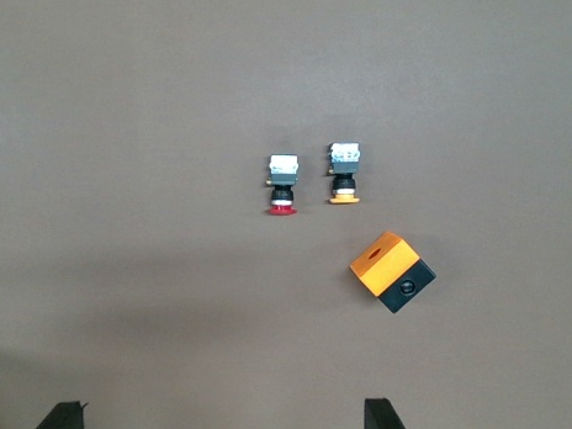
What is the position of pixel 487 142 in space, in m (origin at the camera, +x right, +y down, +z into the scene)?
(0.266, -0.095, 0.652)

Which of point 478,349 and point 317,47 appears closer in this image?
point 317,47

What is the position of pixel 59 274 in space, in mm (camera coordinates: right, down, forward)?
(-318, 84, 646)

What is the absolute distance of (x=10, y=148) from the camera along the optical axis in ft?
2.049

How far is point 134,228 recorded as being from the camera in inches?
25.37

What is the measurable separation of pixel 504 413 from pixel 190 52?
67.3 centimetres

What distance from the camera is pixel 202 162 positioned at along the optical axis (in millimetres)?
639

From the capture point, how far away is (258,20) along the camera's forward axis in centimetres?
62.1

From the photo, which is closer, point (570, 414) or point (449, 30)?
point (449, 30)

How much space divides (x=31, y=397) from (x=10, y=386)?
0.034 m

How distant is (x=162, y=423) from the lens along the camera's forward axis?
67.9 cm

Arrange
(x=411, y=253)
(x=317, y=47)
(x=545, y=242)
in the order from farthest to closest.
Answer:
(x=545, y=242) → (x=317, y=47) → (x=411, y=253)

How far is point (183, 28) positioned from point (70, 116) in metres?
0.188

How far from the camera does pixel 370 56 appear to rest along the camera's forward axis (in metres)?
0.633

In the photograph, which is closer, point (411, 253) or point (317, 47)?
point (411, 253)

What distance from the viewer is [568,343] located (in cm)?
69.0

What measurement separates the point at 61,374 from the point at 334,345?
39.8 cm

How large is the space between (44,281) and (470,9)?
2.214 feet

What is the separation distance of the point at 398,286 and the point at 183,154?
32.7cm

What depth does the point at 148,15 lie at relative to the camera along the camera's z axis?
61.4 centimetres

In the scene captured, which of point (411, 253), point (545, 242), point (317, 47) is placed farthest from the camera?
point (545, 242)

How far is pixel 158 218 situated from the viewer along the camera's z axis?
644mm

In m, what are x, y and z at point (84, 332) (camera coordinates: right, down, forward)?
(-0.288, 0.168, 0.657)
